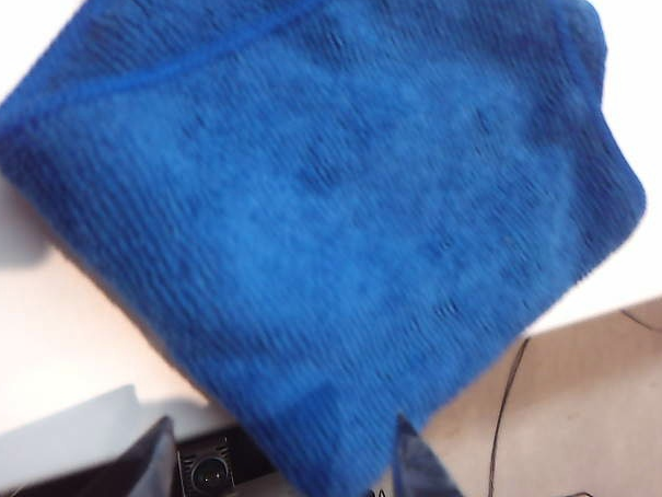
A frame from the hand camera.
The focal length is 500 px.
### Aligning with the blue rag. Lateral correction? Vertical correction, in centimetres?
Right 1.0 centimeters / up 2.8 centimeters.

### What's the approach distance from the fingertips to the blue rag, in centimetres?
Approx. 6.0 centimeters.

